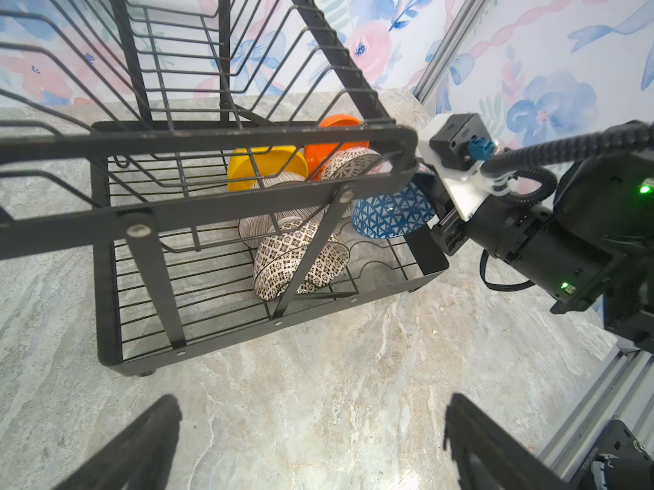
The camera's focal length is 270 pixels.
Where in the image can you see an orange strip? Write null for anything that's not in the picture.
null

Give the pixel coordinates of a dish rack. Write null for anything that's not in the picture.
x=190, y=148

Out of pixel x=314, y=388 and pixel x=419, y=224, which is closer in?
pixel x=314, y=388

